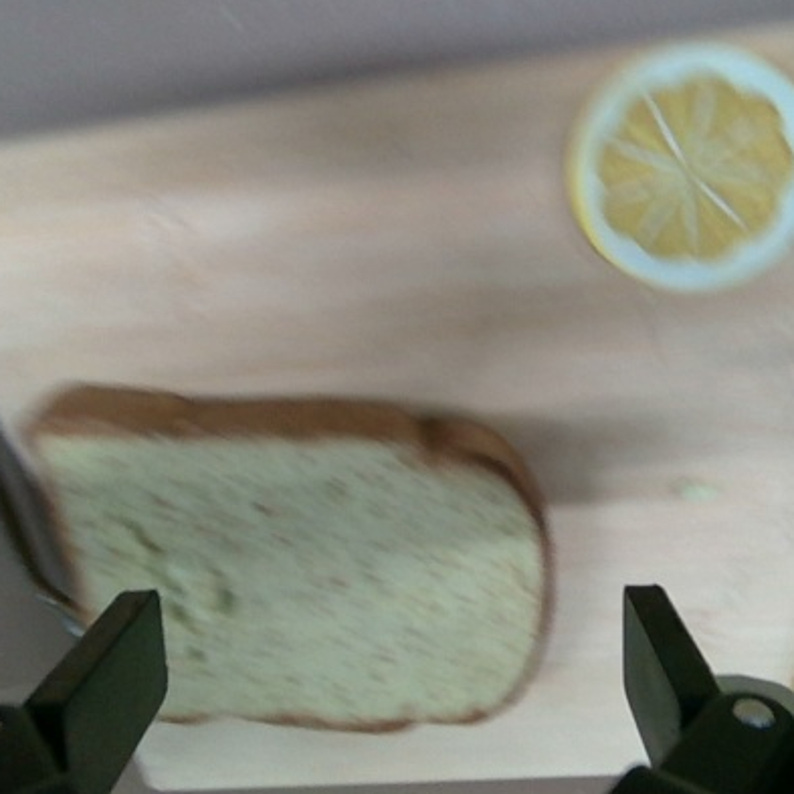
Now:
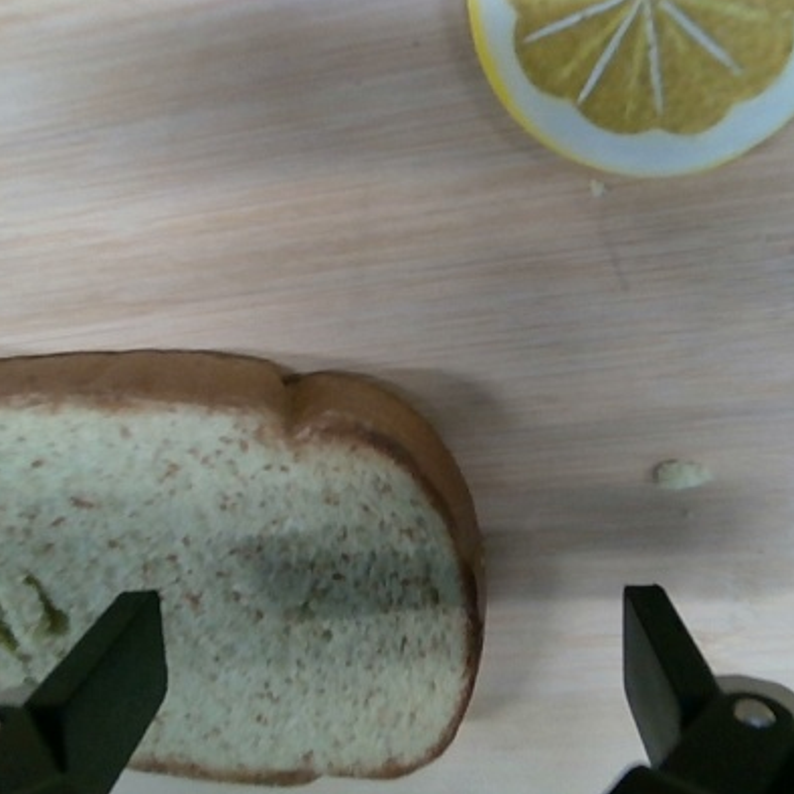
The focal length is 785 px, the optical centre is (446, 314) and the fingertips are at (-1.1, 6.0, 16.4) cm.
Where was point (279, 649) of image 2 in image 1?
[399, 621]
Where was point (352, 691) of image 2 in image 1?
[451, 654]
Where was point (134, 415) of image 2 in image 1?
[314, 445]
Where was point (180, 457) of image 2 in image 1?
[345, 476]
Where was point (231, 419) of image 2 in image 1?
[386, 448]
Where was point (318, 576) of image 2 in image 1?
[436, 564]
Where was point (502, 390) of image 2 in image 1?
[573, 430]
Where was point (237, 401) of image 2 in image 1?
[390, 435]
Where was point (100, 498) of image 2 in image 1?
[278, 506]
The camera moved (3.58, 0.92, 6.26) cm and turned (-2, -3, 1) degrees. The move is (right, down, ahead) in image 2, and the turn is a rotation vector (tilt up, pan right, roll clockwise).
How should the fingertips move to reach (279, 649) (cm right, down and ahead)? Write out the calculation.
Same point in image 1: (399, 621)
Lens distortion: small
Without the rotation = (399, 621) rotated by (2, 3, -1) degrees = (446, 590)
Parallax in x = 446 - 279 = 167 px
Pixels from centre = 446 - 446 = 0 px
Depth = (focal length × move right - pixels from centre × move ahead) / parallax = (785 × 3.58 - 0 × 6.26) / 167 = (2810.3 - 0) / 167 = 2810.3 / 167 = 16.8 cm
Right of the camera = (x - centre x) × depth / focal length = (279 - 446) × 16.8 / 785 = -3.6 cm
Down from the camera = (y - centre y) × depth / focal length = (649 - 314) × 16.8 / 785 = 7.2 cm
Offset = (right, down, depth) - fingertips = (-3.6, 7.2, 16.8) - (-1.1, 6.0, 16.4) = (-2.5, 1.2, 0.4) cm
Between the fingers? maybe
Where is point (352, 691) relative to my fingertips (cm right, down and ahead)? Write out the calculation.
Same point in image 1: (451, 654)
Lens distortion: small
Without the rotation = (451, 654) rotated by (2, 3, -1) degrees = (497, 622)
Parallax in x = 497 - 352 = 145 px
Pixels from centre = 497 - 446 = 51 px
Depth = (focal length × move right - pixels from centre × move ahead) / parallax = (785 × 3.58 - 51 × 6.26) / 145 = (2810.3 - 319.26) / 145 = 2491.04 / 145 = 17.2 cm
Right of the camera = (x - centre x) × depth / focal length = (352 - 446) × 17.2 / 785 = -2.1 cm
Down from the camera = (y - centre y) × depth / focal length = (691 - 314) × 17.2 / 785 = 8.3 cm
Offset = (right, down, depth) - fingertips = (-2.1, 8.3, 17.2) - (-1.1, 6.0, 16.4) = (-1.0, 2.3, 0.8) cm
Between the fingers? no
